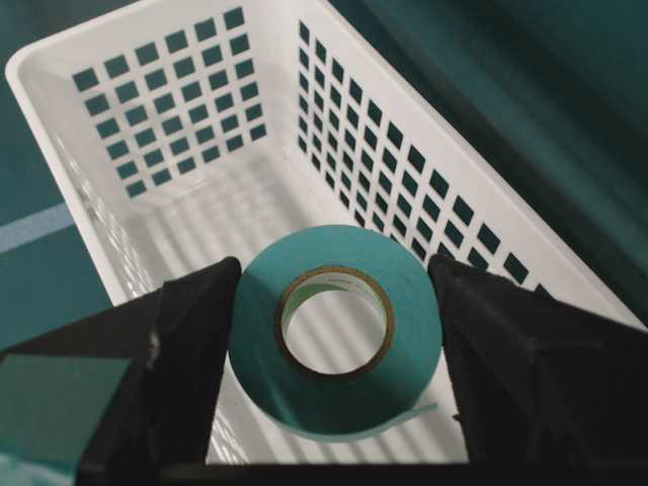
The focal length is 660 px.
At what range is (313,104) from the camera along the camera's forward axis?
346mm

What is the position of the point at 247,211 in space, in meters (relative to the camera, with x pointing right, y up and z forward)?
(-0.043, 0.024, 0.384)

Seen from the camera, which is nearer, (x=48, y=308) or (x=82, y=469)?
(x=82, y=469)

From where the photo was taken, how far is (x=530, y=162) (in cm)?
37.3

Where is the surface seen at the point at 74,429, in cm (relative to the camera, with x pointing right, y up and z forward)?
(-2.9, -2.1, 7.8)

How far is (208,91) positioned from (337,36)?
3.48 inches

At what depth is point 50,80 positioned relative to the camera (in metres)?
0.29

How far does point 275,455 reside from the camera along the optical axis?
12.03 inches

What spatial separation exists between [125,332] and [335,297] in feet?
0.84

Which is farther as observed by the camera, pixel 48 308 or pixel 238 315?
pixel 48 308

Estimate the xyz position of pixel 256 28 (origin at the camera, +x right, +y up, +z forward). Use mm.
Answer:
(-33, 114, 335)

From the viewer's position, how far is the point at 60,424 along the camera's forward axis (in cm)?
7.8

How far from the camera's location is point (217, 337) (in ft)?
0.43

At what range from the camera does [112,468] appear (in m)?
0.08

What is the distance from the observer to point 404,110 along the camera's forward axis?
0.27 meters

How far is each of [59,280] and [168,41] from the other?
0.663ft

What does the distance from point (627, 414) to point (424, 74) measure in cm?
37.8

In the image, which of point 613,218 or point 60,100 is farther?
point 613,218

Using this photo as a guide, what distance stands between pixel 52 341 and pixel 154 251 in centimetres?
28.0

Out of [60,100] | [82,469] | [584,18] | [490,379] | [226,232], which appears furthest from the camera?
[226,232]

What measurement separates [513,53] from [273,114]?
0.14 meters

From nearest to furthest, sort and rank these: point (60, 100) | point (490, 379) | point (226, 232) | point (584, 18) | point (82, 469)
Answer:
point (82, 469) → point (490, 379) → point (60, 100) → point (584, 18) → point (226, 232)

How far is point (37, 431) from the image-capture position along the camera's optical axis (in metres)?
0.08
